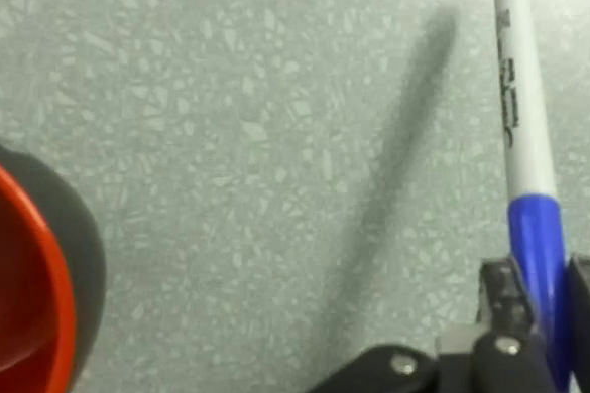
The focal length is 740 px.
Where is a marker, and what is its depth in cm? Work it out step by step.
Pixel: (538, 248)
Edges: (506, 180), (554, 173)
Size in pixels = sqrt((554 - 506)^2 + (180 - 173)^2) = 49 px
Real size: about 1.2 cm
Distance from the camera = focal length * real size / size in pixels = 740 * 1.2 / 49 = 18.1 cm
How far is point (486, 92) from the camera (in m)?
0.252
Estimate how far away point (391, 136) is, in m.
0.246
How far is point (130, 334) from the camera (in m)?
0.233
